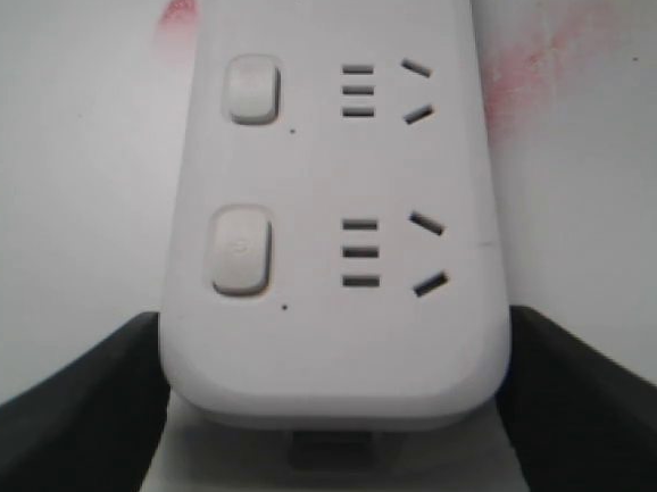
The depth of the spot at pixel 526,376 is 11 centimeters.
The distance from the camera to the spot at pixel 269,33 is 13 centimeters.
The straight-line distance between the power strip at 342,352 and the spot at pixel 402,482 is 4 centimeters.
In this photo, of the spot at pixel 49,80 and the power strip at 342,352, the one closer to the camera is the power strip at 342,352.
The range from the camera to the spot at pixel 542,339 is 10 centimeters.
